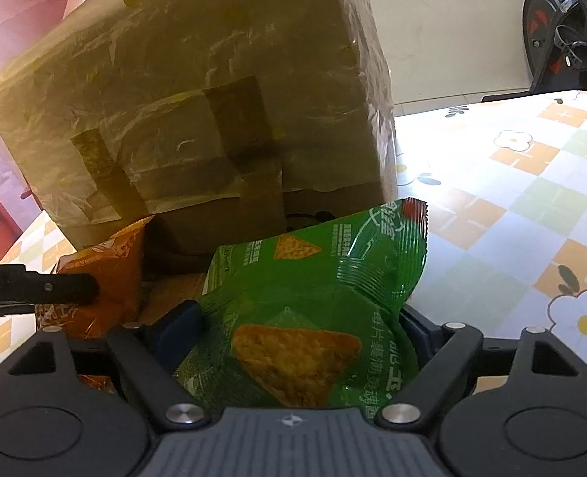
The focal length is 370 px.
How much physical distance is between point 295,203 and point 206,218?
0.204 feet

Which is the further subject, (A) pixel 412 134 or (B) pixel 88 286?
(A) pixel 412 134

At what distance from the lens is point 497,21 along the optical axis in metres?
1.16

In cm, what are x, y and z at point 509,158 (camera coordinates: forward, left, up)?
(29.1, -19.9, 7.1)

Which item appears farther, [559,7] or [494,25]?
[494,25]

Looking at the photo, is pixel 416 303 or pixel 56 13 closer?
pixel 416 303

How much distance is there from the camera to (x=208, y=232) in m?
0.24

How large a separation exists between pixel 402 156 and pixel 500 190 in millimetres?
108

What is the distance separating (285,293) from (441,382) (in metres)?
0.07

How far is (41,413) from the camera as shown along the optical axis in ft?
0.16

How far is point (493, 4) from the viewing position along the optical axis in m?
1.11

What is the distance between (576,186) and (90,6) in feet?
1.20

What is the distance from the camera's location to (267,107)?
0.561 ft

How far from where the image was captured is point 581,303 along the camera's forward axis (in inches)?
6.79

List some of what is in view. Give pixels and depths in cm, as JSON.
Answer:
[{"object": "green chip bag", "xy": [315, 309], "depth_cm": 11.5}]

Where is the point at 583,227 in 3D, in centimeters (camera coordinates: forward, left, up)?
(20.9, -21.3, 0.4)

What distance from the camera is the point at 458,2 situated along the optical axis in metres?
1.16

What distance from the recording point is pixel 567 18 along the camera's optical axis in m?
0.71
